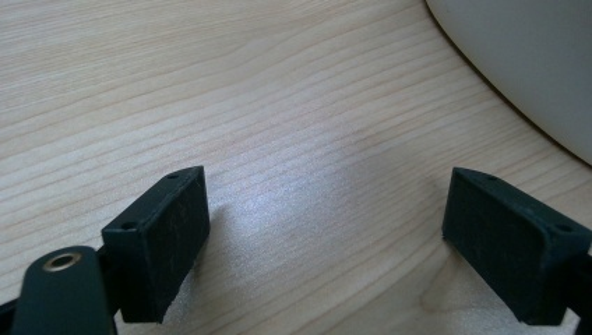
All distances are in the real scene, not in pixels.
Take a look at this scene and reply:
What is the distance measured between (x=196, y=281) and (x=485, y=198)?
0.277 ft

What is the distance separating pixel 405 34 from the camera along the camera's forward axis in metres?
0.148

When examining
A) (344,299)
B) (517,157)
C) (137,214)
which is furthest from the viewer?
(517,157)

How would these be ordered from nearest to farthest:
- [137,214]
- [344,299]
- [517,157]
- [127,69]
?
[137,214]
[344,299]
[517,157]
[127,69]

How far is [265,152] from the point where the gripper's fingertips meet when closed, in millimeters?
25

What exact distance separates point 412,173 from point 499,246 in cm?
4.5

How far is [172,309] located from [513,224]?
0.305 feet

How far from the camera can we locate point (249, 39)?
0.146 m

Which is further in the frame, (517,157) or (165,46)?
(165,46)

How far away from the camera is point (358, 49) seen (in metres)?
0.143

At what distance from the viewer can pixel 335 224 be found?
0.103m

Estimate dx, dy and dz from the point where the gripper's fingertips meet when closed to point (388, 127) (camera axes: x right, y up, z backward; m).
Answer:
(0.027, 0.024, -0.008)

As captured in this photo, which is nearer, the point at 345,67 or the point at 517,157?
the point at 517,157

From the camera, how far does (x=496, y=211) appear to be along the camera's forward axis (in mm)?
71

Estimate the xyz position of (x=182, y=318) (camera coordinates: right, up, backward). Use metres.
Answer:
(-0.034, -0.044, -0.088)

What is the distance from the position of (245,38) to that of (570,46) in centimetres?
12.6

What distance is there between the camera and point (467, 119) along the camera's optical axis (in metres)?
0.124

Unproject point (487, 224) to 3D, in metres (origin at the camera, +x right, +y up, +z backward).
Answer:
(0.047, -0.014, -0.074)

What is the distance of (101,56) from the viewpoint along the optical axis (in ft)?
0.458

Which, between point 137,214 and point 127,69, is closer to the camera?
point 137,214

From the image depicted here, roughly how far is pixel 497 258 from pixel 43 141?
157 millimetres

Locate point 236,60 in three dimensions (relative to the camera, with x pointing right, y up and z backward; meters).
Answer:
(-0.027, 0.049, -0.139)

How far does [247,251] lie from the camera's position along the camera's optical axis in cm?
9.8

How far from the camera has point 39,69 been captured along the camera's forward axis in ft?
0.445

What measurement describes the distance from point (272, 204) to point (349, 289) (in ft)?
0.122

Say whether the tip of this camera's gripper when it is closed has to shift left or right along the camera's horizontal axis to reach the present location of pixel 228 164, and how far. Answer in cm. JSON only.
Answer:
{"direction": "left", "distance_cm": 3.5}

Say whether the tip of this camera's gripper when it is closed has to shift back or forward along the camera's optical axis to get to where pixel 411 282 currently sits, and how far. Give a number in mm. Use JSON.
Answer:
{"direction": "back", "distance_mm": 20}
